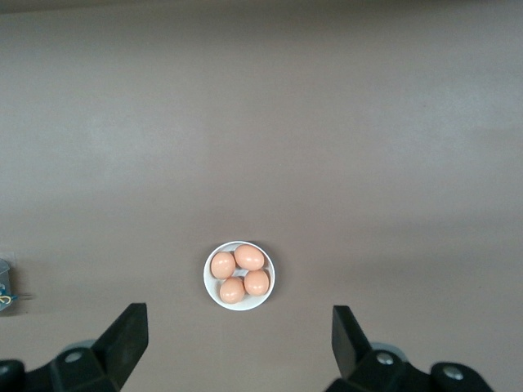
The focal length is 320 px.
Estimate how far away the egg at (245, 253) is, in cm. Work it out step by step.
True span ≈ 5.0 cm
Edge pixels: (238, 246), (259, 268)
Span in the image = √((259 − 238)² + (268 − 246)²) = 30 px
Depth = focal length × true span ÷ span in the image = 320 × 5.0 ÷ 30 = 53.3 cm
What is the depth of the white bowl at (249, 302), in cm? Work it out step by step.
True span ≈ 12.0 cm
Edge pixels: (214, 250), (264, 300)
Span in the image = √((264 − 214)² + (300 − 250)²) = 71 px
Depth = focal length × true span ÷ span in the image = 320 × 12.0 ÷ 71 = 54.1 cm
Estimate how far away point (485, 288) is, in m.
0.56
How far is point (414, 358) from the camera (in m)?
0.57
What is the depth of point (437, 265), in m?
0.56
